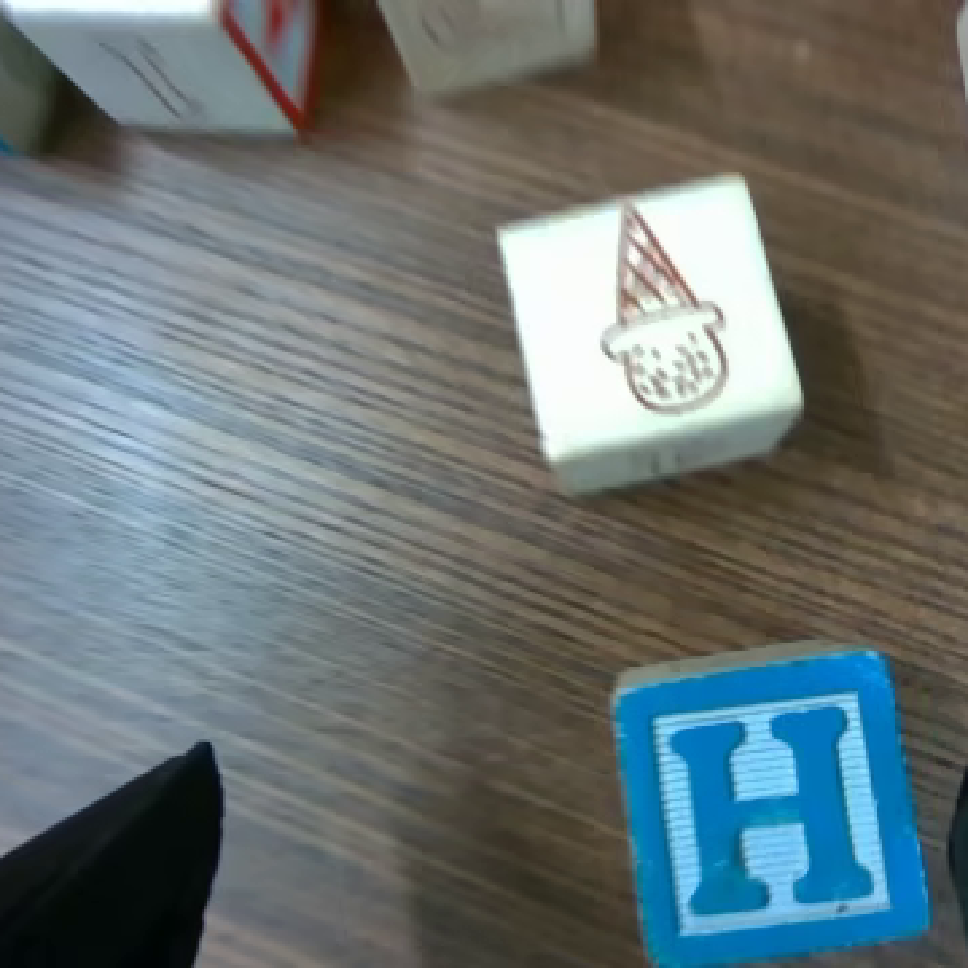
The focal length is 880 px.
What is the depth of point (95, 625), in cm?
13.4
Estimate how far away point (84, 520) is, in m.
0.14
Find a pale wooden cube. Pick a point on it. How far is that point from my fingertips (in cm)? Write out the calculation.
Where the fingertips would meet: at (584, 802), depth ≈ 9.5 cm
Pale wooden cube: at (184, 65), depth ≈ 12.6 cm
Ahead = object depth - fingertip depth = 12.6 - 9.5 = 3.1 cm
Right of the fingertips ≈ -5.8 cm
Down from the fingertips ≈ -9.5 cm
Distance = sqrt(ahead^2 + right^2 + down^2) = sqrt(3.1^2 + (-5.8)^2 + (-9.5)^2) = 11.6 cm
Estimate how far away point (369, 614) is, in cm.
13.2
